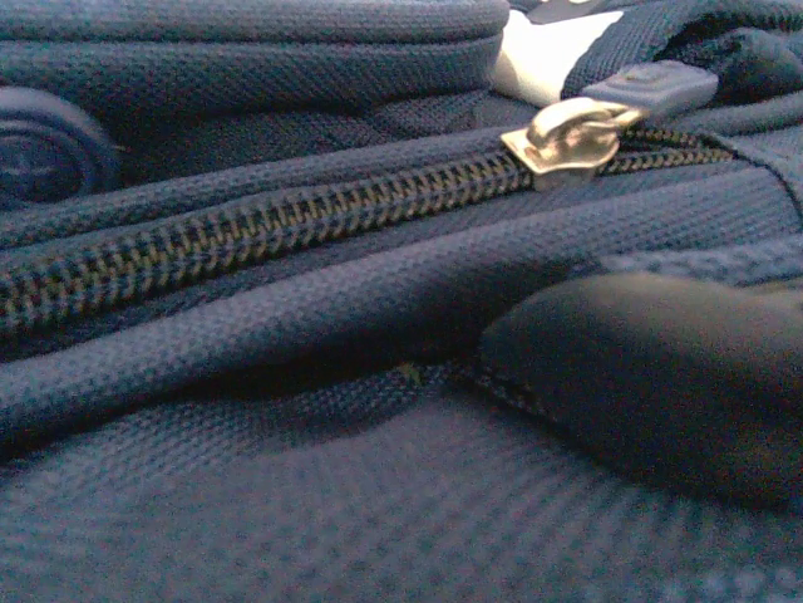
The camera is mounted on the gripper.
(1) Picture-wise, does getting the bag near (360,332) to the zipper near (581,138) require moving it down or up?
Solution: up
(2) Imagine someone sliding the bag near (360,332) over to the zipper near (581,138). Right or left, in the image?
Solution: right
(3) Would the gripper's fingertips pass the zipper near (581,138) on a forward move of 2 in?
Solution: yes
